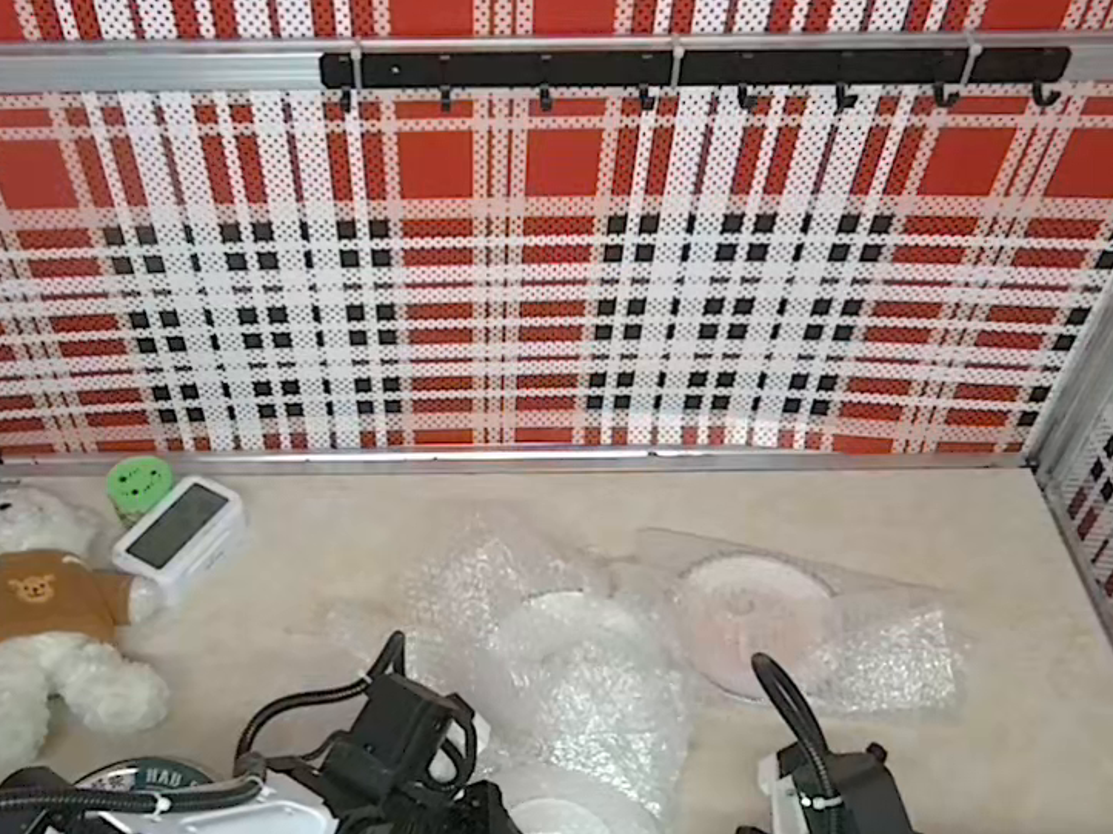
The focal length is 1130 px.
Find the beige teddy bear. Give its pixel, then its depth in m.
(45, 619), 1.024 m
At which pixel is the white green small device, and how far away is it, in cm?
(167, 548), 110.0 cm
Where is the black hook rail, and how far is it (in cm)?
(544, 77), 90.1 cm
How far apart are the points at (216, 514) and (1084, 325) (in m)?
0.898
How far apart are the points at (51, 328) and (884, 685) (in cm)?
87.6
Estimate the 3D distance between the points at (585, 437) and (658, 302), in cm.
18.8
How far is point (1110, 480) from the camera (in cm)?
117.7
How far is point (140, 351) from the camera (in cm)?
118.0
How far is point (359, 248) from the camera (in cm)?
108.7
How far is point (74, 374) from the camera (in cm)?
119.4
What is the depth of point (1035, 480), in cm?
122.4
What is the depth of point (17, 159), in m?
0.990
